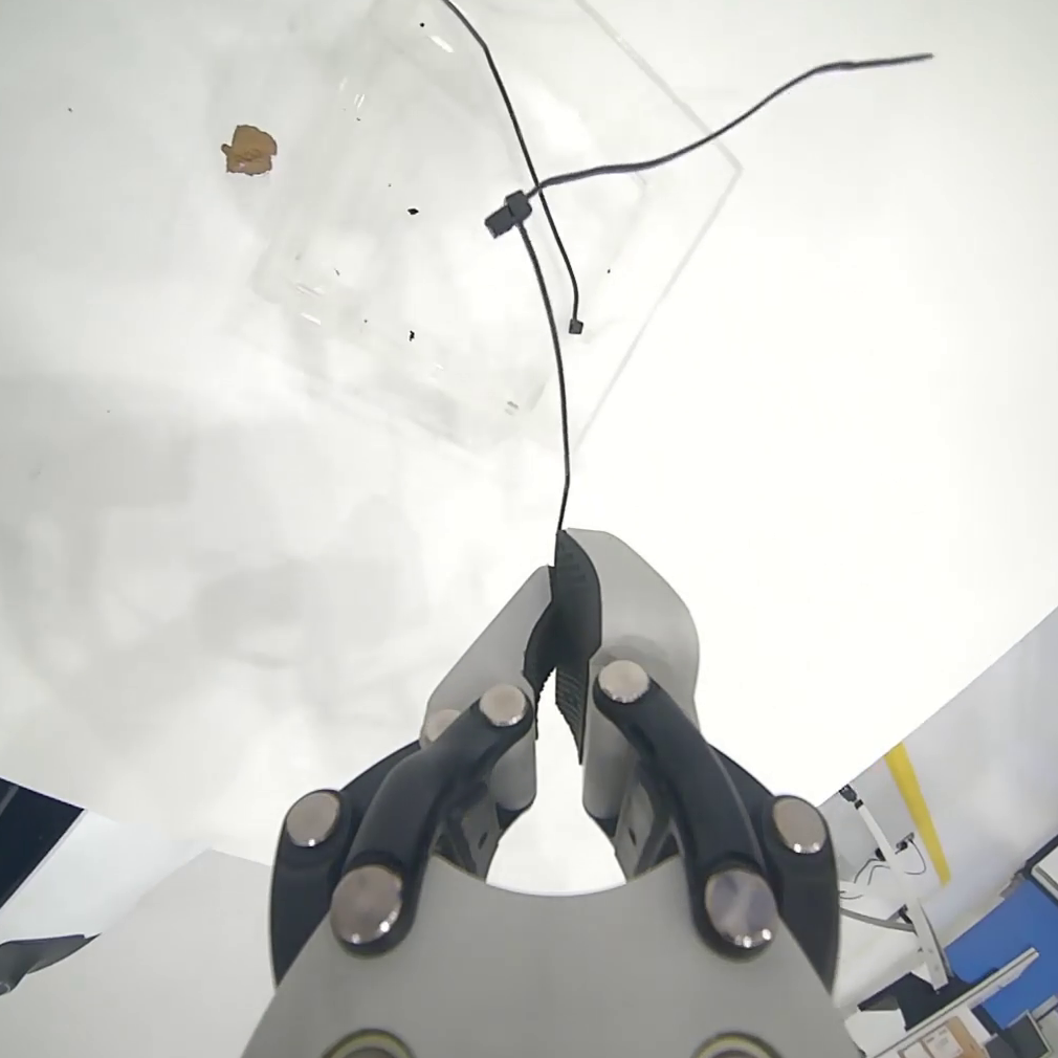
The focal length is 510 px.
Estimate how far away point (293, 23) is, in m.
0.127
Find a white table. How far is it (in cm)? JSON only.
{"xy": [860, 404], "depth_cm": 25.8}
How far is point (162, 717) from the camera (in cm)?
19.9
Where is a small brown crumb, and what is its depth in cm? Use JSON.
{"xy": [252, 148], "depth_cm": 13.7}
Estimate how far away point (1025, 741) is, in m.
2.774
